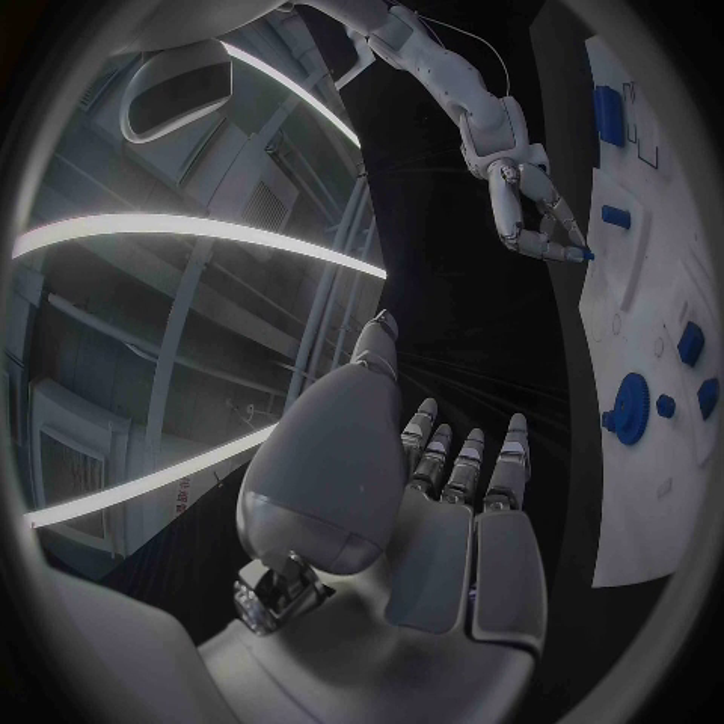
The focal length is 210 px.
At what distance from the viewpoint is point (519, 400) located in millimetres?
797
